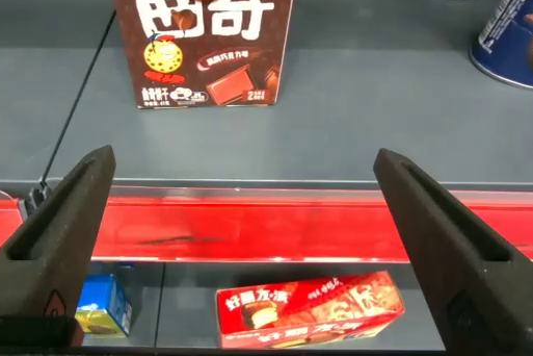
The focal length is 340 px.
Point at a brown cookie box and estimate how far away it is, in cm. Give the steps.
Pixel: (203, 44)
Edge pixels: (124, 45), (286, 45)
Apparent span = 286 - 124 = 162 px
Actual span ≈ 8.9 cm
Depth = focal length × actual span / apparent span = 340 × 8.9 / 162 = 18.7 cm
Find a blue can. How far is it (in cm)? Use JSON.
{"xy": [526, 39], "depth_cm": 21.7}
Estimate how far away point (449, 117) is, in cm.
21.7
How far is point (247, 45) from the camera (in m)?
0.187
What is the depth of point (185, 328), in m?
0.519
